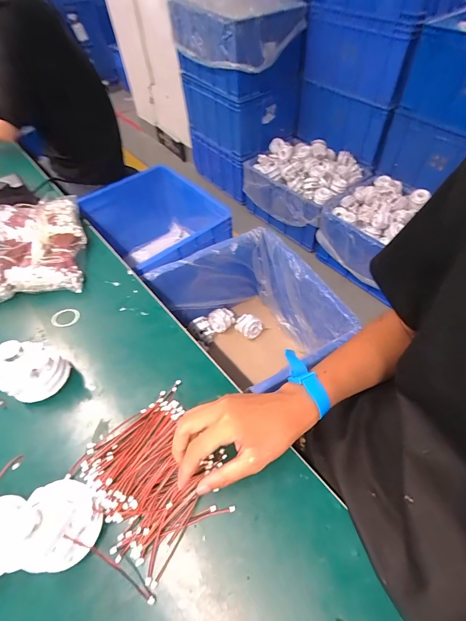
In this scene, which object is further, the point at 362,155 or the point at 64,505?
the point at 362,155

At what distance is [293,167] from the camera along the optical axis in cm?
147.6

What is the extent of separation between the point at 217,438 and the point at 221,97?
1699 millimetres

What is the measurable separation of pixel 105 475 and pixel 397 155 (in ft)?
5.534

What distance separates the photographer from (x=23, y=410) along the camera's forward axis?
1.381 ft

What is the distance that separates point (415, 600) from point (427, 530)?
55mm

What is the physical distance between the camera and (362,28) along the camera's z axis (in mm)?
1142

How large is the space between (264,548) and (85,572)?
17.7cm

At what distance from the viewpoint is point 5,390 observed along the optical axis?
1.273 feet

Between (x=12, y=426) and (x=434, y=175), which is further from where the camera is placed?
(x=434, y=175)

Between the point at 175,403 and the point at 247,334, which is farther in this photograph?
the point at 247,334

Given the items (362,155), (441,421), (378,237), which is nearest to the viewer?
(441,421)

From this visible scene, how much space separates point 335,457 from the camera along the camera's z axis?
359 mm

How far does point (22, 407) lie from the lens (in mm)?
422

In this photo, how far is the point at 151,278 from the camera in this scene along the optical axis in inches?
30.90

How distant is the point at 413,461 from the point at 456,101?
159.2 cm

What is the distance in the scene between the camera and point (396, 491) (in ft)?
1.056

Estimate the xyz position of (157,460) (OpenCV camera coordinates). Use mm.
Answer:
(-83, 166, 348)

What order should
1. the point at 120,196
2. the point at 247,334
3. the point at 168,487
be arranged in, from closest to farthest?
the point at 168,487 → the point at 247,334 → the point at 120,196

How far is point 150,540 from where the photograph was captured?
1.041 feet

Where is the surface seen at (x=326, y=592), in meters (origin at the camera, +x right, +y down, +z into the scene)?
(0.089, 0.265, 0.290)

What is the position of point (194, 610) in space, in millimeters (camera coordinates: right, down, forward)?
(-35, 276, 289)

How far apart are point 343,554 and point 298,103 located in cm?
175.5
